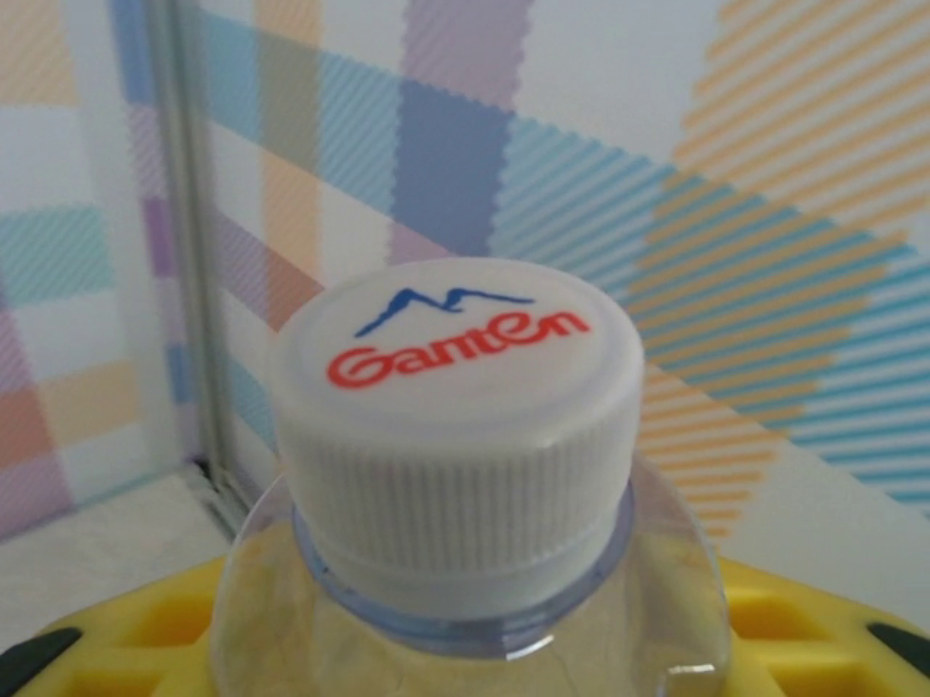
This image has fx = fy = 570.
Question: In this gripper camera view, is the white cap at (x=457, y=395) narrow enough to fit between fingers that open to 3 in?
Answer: yes

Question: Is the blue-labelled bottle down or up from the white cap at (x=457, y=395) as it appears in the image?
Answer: down

